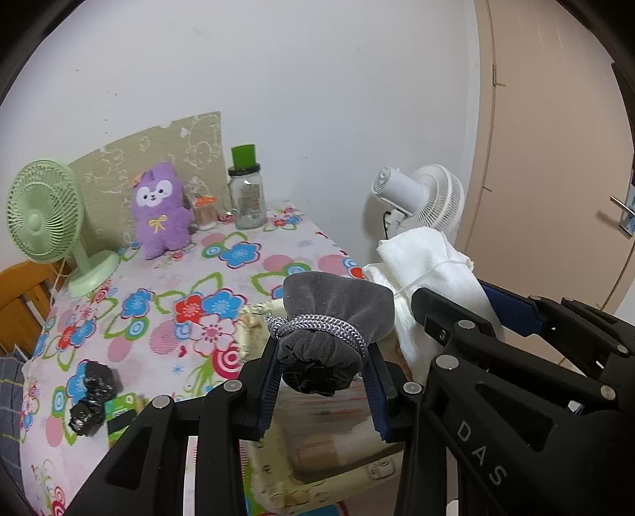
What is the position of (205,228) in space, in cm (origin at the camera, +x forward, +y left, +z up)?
(55.5, 28.6, 12.2)

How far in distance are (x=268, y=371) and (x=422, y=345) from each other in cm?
8.4

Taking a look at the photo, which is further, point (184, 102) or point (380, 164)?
point (380, 164)

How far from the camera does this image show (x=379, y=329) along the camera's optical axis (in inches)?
4.28

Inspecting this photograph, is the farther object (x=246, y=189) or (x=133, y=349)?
(x=246, y=189)

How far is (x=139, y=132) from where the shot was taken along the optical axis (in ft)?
1.30

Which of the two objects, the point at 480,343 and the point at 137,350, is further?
the point at 137,350

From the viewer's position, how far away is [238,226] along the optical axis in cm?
53.8

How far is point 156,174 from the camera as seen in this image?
0.45 m

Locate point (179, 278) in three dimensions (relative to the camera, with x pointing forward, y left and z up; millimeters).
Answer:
(403, 264, -1)

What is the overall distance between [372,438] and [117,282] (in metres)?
0.55

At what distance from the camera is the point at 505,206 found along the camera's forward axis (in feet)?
2.70

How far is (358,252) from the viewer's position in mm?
957

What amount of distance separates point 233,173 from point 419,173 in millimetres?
576

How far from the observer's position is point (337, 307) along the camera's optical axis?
107mm

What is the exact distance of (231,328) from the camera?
313 mm

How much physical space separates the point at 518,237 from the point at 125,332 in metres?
1.31

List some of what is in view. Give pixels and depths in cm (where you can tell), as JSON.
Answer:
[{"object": "crumpled black bag", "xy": [90, 396]}, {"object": "green desk fan", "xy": [48, 222]}, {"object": "grey velvet drawstring pouch", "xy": [330, 328], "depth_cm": 9.5}, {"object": "green lid", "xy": [243, 156], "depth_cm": 45.3}, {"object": "flowered table", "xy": [179, 286], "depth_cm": 38.5}, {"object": "purple plush toy", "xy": [158, 210], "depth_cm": 43.6}]
